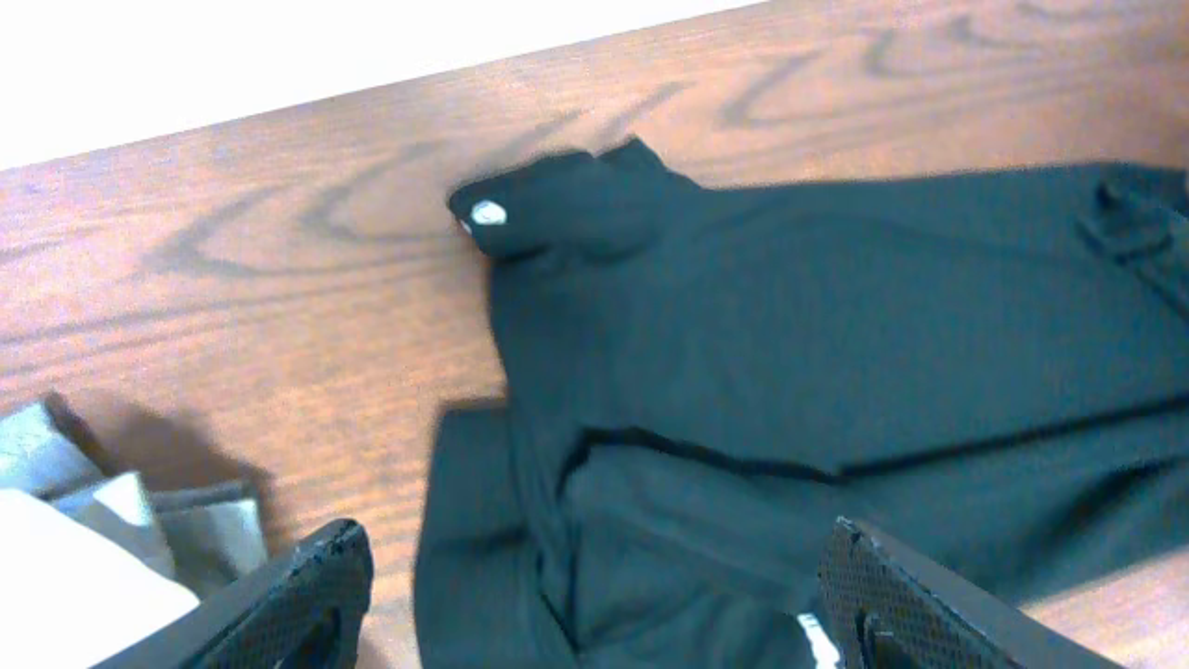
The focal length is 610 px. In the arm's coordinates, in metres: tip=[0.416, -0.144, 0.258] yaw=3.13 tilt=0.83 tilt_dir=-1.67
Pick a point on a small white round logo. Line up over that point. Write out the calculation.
Small white round logo: at (489, 214)
Where the gripper would land: (549, 561)
Error right in the image ≈ -0.047 m
Error up in the image ≈ 0.208 m
Image right, in the arm's axes = (cos(yaw), sin(yaw)) = (cos(3.13), sin(3.13)) = (-1.000, 0.012)
Image up, in the arm's axes = (-sin(yaw), cos(yaw)) = (-0.012, -1.000)
Move = error right · image right + error up · image up = -0.047 · (-1.000, 0.012) + 0.208 · (-0.012, -1.000) = (0.045, -0.209) m
Target = tip + move = (0.416, -0.144) + (0.045, -0.209) = (0.461, -0.353) m
Length of the move = √(0.045² + (-0.209)²) = 0.214 m
Lined up before moving (within 0.02 m)? 0.214 ≥ 0.02, so no
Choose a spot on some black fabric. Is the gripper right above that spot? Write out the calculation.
Black fabric: at (810, 352)
Where the gripper would land: (549, 561)
Error right in the image ≈ 0.168 m
Error up in the image ≈ 0.133 m
Image right, in the arm's axes = (cos(yaw), sin(yaw)) = (cos(3.13), sin(3.13)) = (-1.000, 0.012)
Image up, in the arm's axes = (-sin(yaw), cos(yaw)) = (-0.012, -1.000)
Move = error right · image right + error up · image up = 0.168 · (-1.000, 0.012) + 0.133 · (-0.012, -1.000) = (-0.170, -0.131) m
Target = tip + move = (0.416, -0.144) + (-0.170, -0.131) = (0.246, -0.275) m
Length of the move = √((-0.170)² + (-0.131)²) = 0.215 m
Lined up (within 0.02 m)? 0.215 ≥ 0.02, so no
